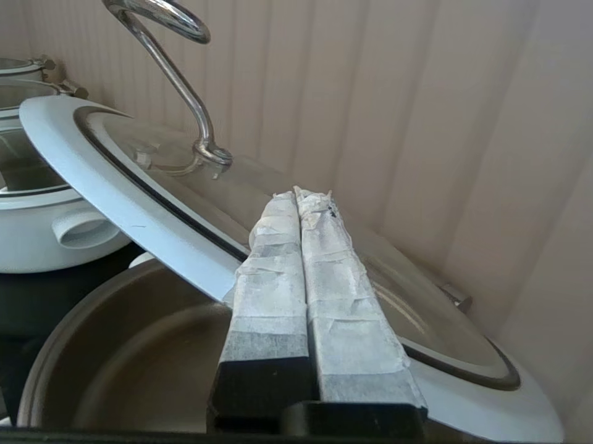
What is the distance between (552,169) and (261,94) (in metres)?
0.364

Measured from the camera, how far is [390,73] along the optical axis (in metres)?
0.398

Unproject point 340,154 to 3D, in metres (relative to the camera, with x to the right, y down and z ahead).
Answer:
(0.050, -0.079, 0.471)

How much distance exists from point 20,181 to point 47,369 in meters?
0.372

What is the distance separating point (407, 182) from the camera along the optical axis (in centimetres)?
41.5

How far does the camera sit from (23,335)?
0.429 metres

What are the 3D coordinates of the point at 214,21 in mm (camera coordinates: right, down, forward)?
(-125, -300, 582)

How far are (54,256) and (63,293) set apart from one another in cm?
5.2

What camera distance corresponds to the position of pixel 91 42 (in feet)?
3.197

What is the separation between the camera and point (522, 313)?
0.360 m

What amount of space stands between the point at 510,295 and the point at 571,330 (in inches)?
1.95

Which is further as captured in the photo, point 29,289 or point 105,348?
point 29,289

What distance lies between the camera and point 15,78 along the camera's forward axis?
1.074 m

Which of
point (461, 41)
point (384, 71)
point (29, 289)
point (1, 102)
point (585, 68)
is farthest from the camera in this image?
point (1, 102)

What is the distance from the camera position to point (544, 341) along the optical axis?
35.2 cm

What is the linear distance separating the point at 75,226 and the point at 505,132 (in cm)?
48.5

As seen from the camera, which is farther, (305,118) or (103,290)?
(305,118)

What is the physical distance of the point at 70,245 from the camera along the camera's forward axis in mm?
493

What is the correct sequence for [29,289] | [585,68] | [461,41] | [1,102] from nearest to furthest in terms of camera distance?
[585,68] < [461,41] < [29,289] < [1,102]

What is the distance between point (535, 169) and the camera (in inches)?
12.78

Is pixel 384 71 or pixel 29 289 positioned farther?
pixel 29 289

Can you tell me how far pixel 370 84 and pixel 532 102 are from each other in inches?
6.08

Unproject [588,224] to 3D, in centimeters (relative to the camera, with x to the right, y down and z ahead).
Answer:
(21.5, 0.2, 30.7)
